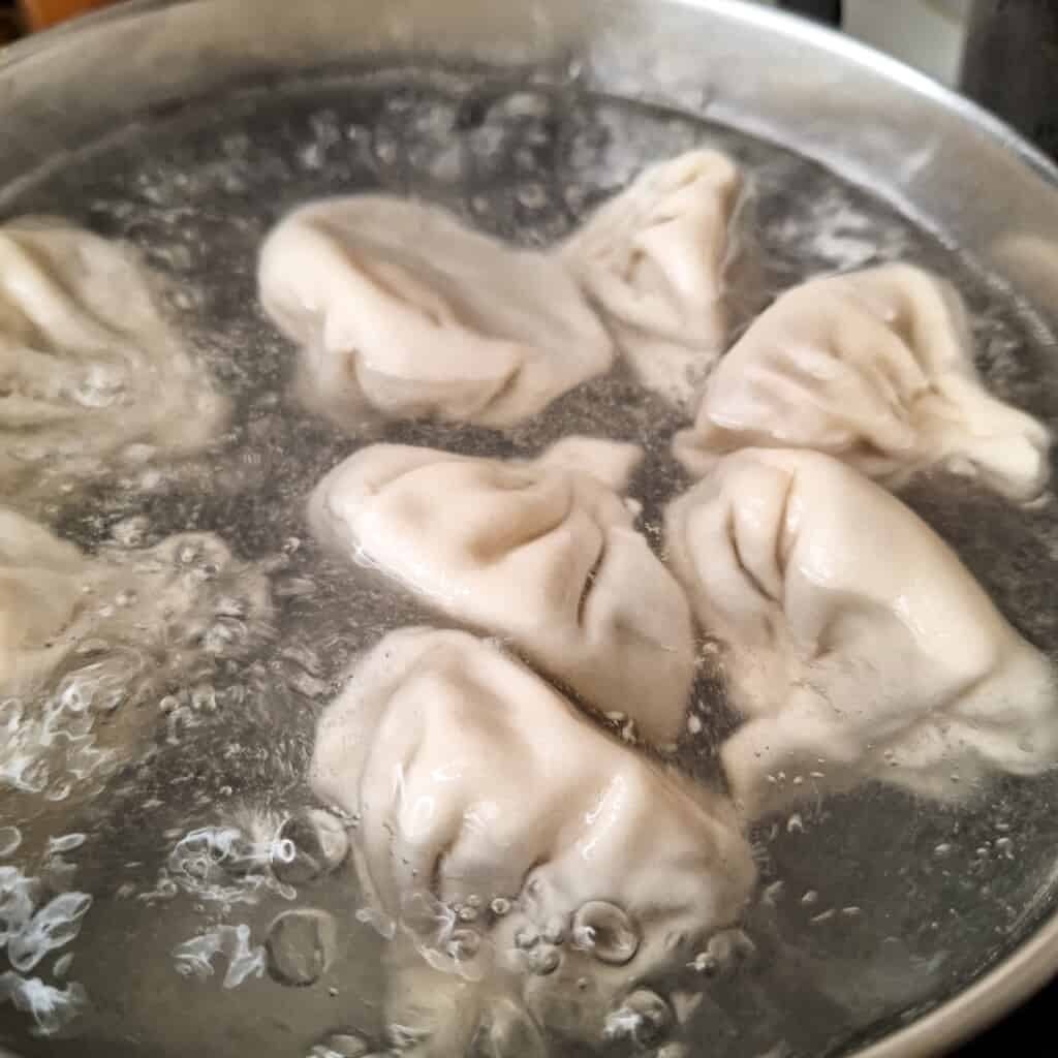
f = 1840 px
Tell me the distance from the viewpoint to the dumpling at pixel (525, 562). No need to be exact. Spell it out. Ten inches.
